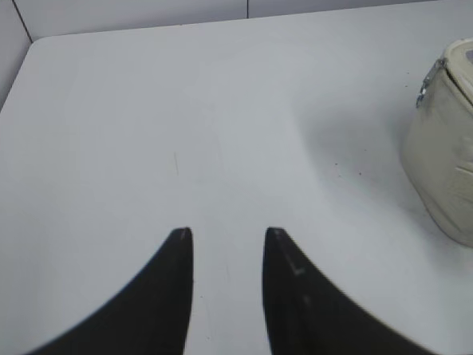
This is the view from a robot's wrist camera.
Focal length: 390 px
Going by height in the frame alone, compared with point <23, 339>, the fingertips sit higher.
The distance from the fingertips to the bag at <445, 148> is 31.3 cm.
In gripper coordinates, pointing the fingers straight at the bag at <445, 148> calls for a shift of 20.0 cm to the right and 5.0 cm down.
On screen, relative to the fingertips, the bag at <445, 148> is higher.
